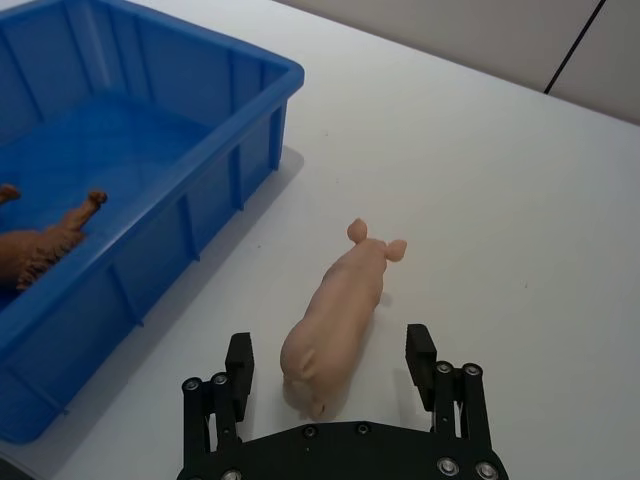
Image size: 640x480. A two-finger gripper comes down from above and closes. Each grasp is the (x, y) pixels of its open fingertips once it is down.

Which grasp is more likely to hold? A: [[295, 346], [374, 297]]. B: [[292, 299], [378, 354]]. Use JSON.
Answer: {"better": "B", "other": "too_narrow"}

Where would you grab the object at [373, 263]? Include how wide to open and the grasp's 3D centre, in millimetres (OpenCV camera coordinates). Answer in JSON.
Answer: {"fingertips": [[291, 298], [384, 343]], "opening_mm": 50, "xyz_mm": [9, 39, 193]}

